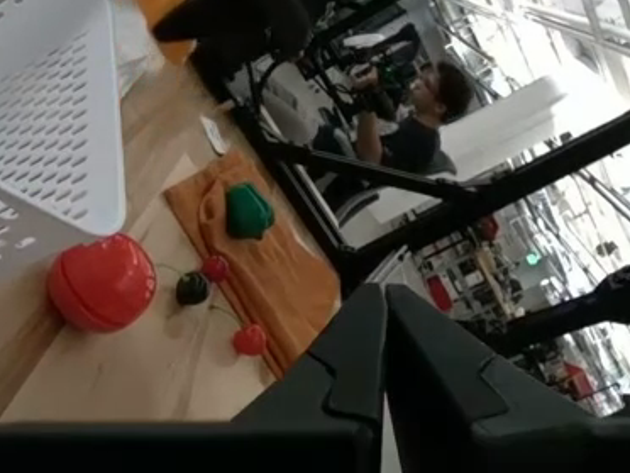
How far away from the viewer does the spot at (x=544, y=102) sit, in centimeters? 355.5
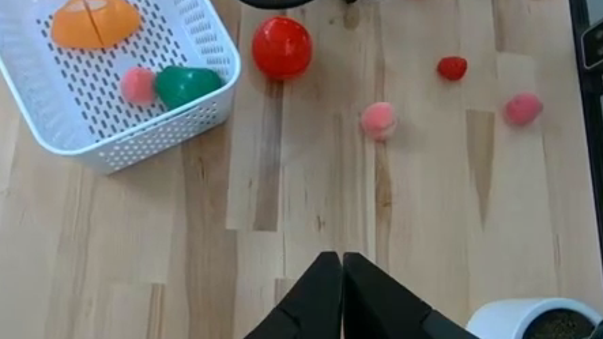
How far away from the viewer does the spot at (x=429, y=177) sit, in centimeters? 41.7
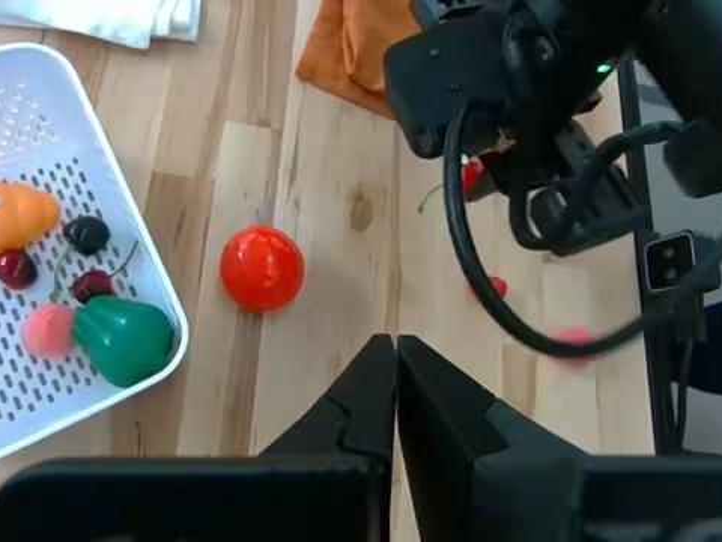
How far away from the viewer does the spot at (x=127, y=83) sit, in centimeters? 35.1
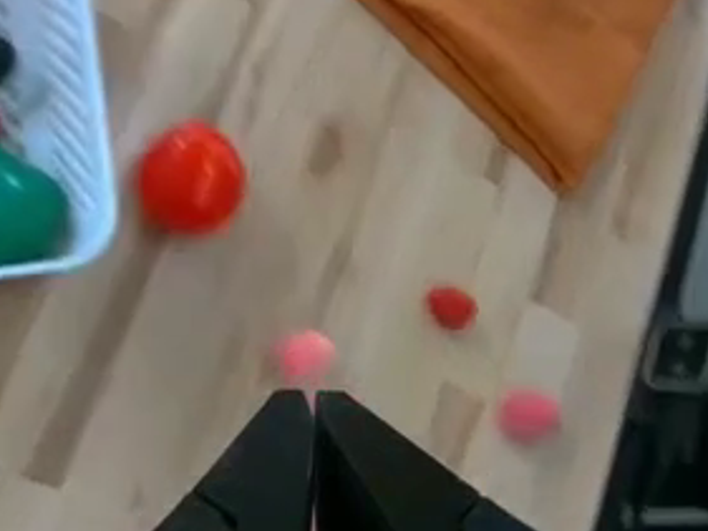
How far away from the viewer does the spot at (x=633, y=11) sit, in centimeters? 58.5
